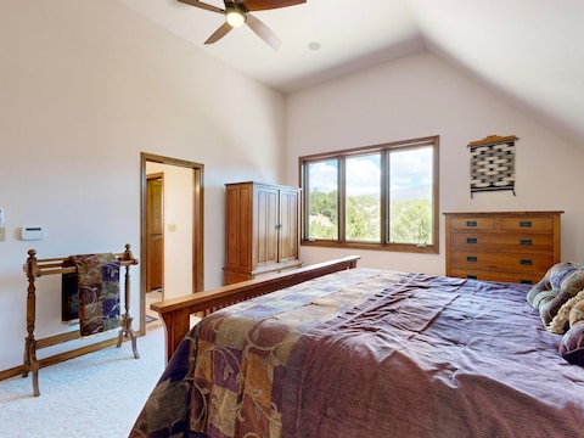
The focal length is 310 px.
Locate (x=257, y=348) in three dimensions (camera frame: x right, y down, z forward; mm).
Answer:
(-137, 524, 1264)

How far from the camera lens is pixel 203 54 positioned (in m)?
4.04

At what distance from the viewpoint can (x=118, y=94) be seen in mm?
3226

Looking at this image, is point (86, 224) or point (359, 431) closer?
point (359, 431)

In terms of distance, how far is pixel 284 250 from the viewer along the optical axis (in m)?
4.62

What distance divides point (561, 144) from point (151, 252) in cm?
581

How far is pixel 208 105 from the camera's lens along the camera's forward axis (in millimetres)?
4124

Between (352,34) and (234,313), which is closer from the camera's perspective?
(234,313)

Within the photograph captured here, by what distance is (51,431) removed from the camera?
6.32ft

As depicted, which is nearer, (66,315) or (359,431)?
(359,431)

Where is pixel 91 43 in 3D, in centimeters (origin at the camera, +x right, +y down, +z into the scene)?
(-190, -168, 304)

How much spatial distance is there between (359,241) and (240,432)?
12.0ft

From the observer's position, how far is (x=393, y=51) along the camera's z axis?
158 inches

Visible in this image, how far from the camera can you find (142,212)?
345 centimetres

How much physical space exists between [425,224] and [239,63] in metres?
3.37

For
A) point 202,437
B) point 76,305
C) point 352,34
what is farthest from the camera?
point 352,34

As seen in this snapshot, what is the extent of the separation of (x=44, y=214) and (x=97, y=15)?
1973 millimetres

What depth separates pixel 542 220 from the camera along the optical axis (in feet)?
9.25

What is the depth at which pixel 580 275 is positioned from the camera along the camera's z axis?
4.67 feet

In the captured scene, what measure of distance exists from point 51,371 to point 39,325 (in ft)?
1.32

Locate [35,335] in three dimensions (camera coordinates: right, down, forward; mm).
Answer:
(-2169, 987, 2721)

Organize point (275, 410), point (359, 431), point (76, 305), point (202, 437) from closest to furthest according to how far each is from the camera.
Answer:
point (359, 431)
point (275, 410)
point (202, 437)
point (76, 305)

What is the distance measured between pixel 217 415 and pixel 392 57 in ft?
14.7
